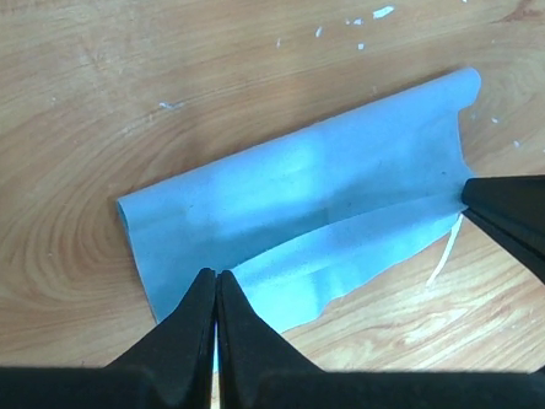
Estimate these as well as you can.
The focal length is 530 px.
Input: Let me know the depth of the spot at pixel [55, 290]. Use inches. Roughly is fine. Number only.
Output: 5
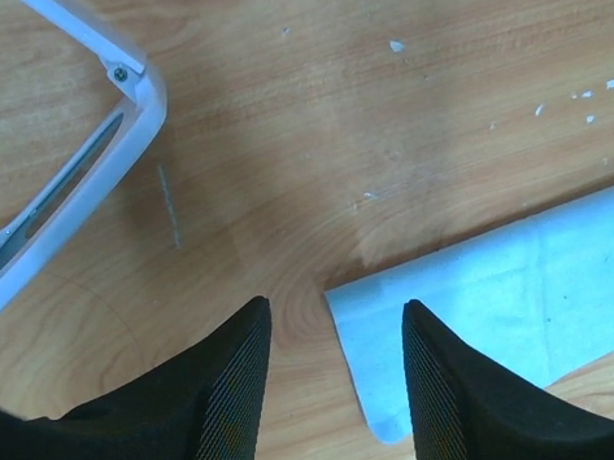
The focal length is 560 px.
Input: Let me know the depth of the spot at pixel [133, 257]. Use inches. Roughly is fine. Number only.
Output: 6
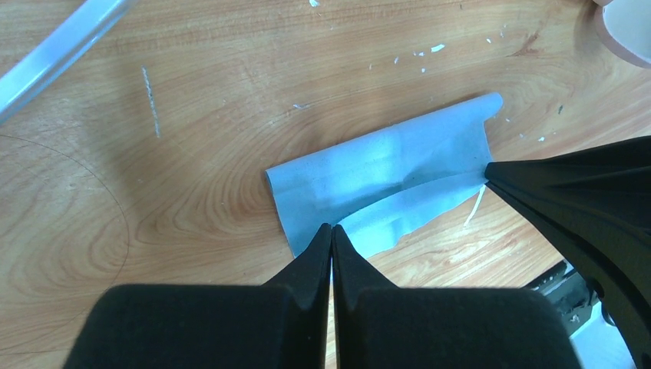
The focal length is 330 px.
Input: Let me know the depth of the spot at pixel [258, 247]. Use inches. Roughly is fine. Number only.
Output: 6
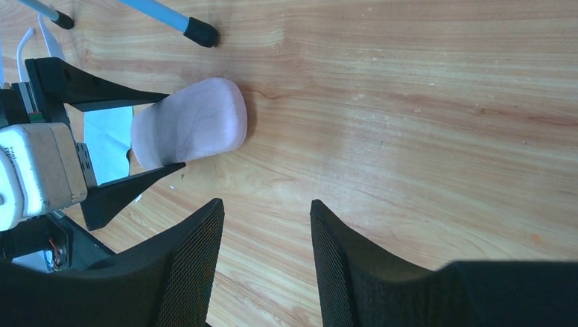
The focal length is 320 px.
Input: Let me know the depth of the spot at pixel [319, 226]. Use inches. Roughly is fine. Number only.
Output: 5
